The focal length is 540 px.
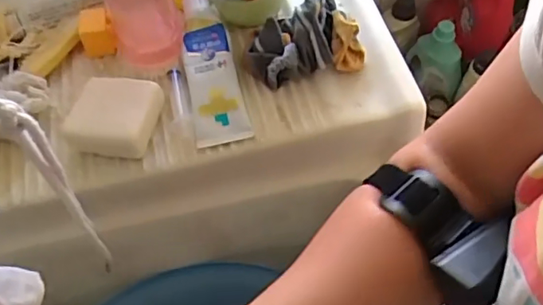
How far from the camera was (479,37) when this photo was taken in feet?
5.05

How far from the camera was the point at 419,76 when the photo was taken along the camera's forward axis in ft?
5.39

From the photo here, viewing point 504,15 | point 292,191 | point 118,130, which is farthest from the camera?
point 504,15

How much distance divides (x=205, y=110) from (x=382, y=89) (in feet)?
0.52

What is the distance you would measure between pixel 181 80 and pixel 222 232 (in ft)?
0.48

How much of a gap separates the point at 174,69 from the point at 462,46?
1245mm

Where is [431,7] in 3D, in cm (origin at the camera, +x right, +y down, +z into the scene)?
(51.1, -46.1, 170.4)

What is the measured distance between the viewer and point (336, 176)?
49.9 cm

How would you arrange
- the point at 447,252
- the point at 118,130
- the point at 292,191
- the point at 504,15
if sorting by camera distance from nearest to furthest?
the point at 447,252 → the point at 118,130 → the point at 292,191 → the point at 504,15

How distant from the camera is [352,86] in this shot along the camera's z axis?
48.5 cm

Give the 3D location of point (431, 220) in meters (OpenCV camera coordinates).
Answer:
(0.093, 0.040, 0.314)

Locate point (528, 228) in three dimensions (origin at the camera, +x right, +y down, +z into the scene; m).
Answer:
(0.127, 0.038, 0.264)

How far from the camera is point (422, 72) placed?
5.367 ft

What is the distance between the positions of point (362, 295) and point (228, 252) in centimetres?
25.3

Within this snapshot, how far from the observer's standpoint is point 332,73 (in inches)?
18.98

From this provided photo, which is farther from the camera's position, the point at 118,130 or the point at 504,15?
the point at 504,15

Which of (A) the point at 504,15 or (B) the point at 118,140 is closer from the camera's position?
(B) the point at 118,140

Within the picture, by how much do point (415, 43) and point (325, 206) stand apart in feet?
4.24

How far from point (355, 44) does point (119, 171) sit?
23.4cm

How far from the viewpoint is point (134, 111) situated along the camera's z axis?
461 mm

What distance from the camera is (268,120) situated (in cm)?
46.2

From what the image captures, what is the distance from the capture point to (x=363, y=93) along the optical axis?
47.9 cm
